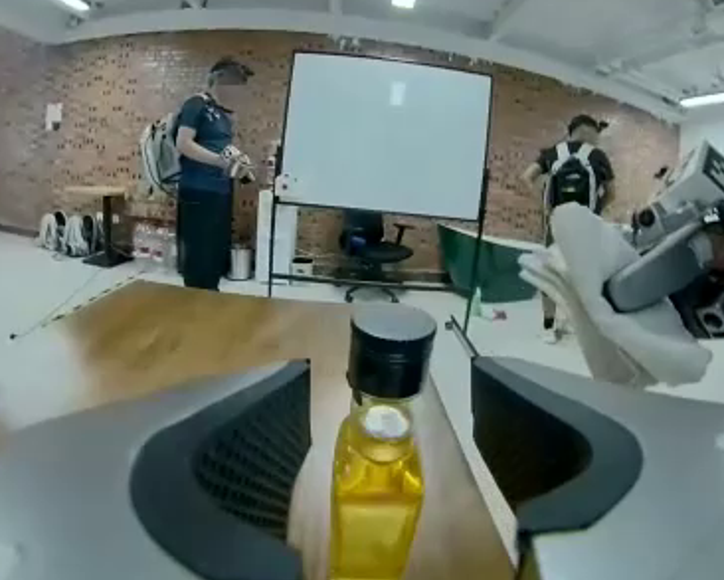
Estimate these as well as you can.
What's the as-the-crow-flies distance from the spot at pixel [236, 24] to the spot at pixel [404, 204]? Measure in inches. 108.3 inches
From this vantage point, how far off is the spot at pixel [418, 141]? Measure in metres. 1.478 metres
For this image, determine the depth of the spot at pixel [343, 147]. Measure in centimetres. 148.1 centimetres
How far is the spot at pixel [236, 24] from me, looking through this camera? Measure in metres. 2.203 metres
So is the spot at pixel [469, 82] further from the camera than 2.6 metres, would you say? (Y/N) N
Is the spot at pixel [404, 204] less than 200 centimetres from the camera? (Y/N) Y
